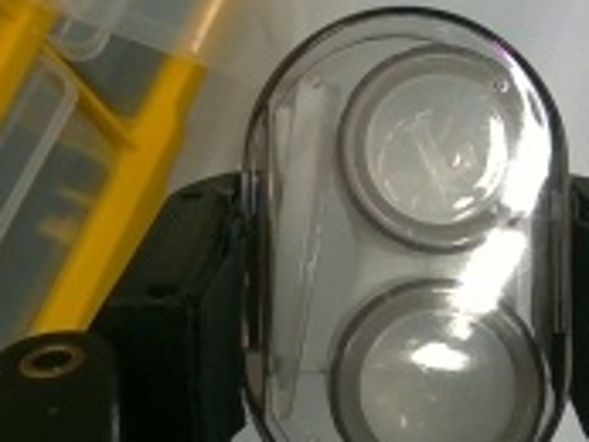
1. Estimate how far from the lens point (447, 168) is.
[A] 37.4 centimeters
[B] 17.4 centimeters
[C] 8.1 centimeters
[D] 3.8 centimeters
C
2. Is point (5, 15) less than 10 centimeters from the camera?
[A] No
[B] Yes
A
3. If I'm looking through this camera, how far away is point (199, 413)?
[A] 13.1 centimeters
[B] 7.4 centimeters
B
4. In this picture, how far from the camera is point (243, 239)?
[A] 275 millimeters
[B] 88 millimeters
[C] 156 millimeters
B
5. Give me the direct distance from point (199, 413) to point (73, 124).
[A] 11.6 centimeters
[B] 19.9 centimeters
B
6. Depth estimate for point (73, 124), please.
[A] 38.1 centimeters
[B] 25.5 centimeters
B
